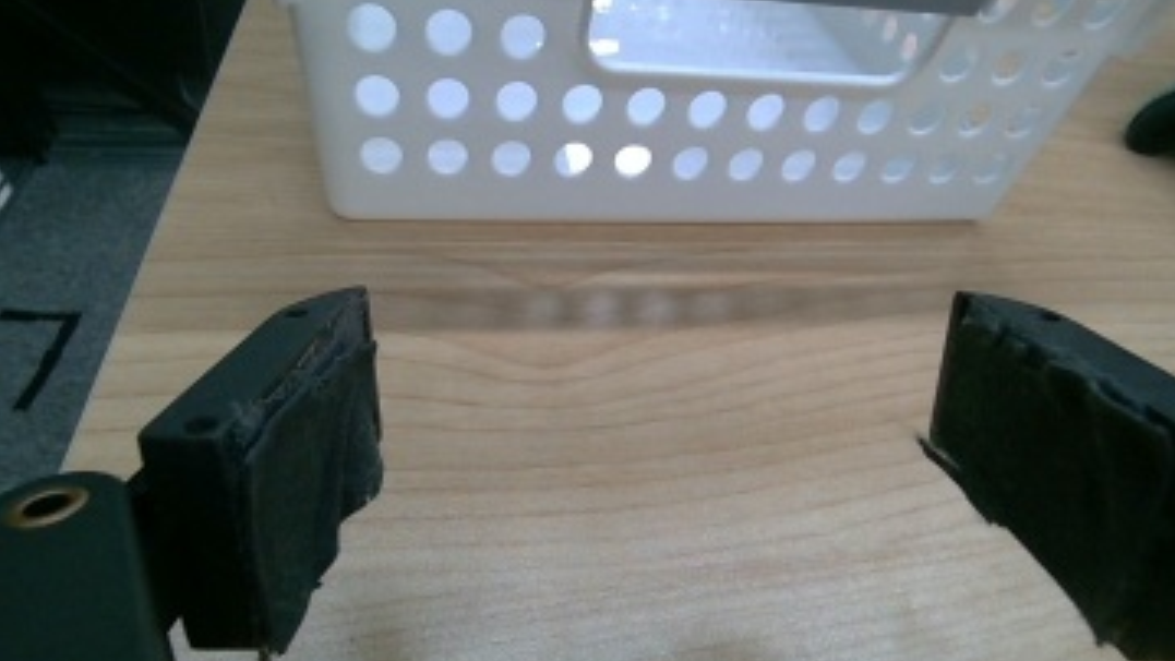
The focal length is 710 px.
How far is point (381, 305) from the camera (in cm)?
16.1
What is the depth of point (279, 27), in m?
0.243
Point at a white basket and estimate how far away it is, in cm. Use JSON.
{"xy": [630, 122], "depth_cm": 16.7}
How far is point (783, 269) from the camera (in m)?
0.190
